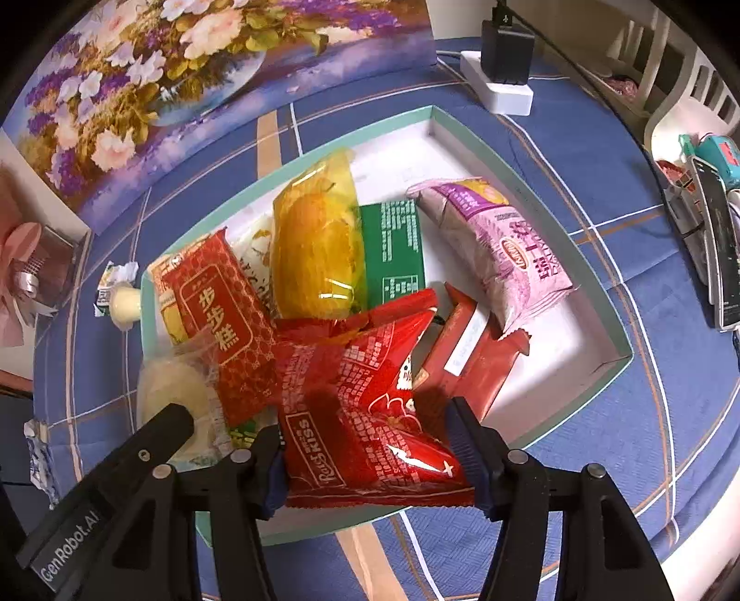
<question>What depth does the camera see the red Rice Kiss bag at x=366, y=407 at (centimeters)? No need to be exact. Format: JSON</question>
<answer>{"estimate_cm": 9}</answer>
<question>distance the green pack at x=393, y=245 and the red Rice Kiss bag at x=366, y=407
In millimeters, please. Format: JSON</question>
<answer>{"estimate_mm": 94}</answer>
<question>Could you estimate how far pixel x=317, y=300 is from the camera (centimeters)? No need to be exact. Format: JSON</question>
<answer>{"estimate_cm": 13}</answer>
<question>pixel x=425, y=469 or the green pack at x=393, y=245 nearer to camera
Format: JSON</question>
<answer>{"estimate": "pixel x=425, y=469"}</answer>
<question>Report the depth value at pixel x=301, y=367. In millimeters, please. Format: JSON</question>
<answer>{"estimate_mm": 93}</answer>
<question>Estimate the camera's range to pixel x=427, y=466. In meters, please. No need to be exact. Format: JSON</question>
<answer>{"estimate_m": 0.08}</answer>
